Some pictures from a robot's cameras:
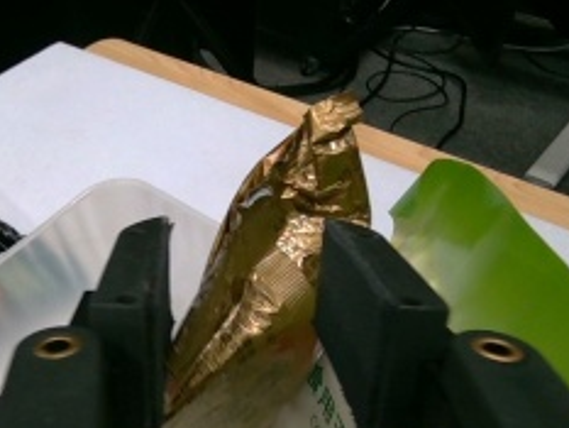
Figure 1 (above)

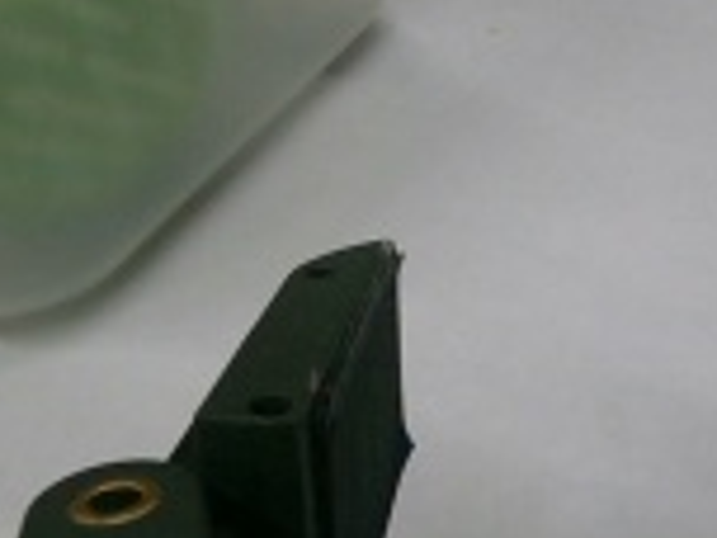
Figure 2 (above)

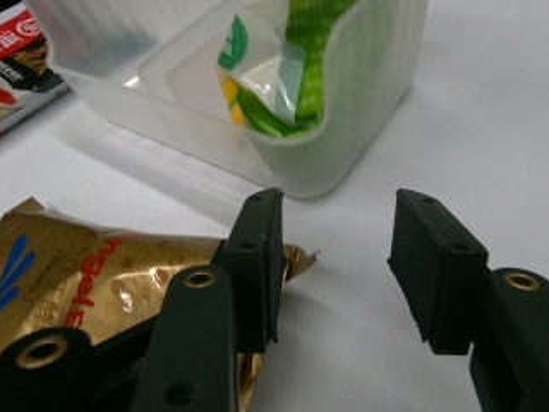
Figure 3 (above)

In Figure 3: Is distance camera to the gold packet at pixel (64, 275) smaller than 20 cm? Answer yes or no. Yes
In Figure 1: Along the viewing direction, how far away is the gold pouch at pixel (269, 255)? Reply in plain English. Approximately 11.5 cm.
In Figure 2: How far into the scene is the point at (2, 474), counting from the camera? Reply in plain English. 16.7 cm from the camera.
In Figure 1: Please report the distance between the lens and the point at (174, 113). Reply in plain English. The depth is 47.8 cm.
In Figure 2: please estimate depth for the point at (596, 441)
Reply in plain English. Somewhere near 15.2 cm.
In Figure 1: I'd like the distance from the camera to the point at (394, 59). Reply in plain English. I'd say 185.4 cm.
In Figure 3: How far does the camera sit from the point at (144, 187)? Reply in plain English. The depth is 24.0 cm.
